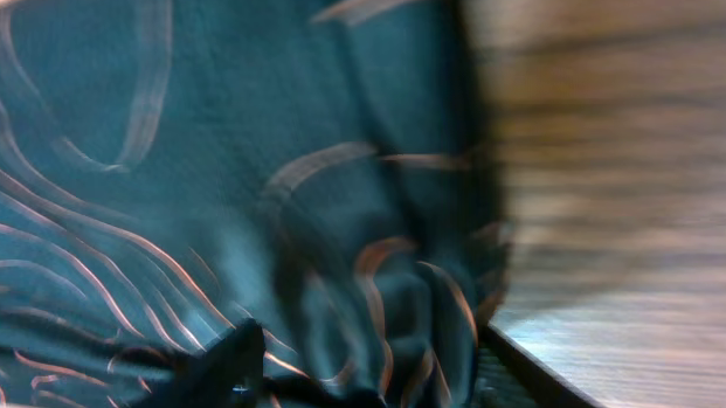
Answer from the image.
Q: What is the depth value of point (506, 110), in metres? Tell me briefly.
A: The range from the camera to point (506, 110) is 0.061 metres.
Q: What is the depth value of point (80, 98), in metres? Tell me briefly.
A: The range from the camera to point (80, 98) is 0.077 metres.
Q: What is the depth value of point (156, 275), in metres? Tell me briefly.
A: The range from the camera to point (156, 275) is 0.110 metres.
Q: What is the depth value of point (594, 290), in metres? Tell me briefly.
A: The range from the camera to point (594, 290) is 0.079 metres.
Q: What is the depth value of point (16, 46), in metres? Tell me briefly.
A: The range from the camera to point (16, 46) is 0.075 metres.
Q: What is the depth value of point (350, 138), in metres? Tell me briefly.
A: The range from the camera to point (350, 138) is 0.068 metres.
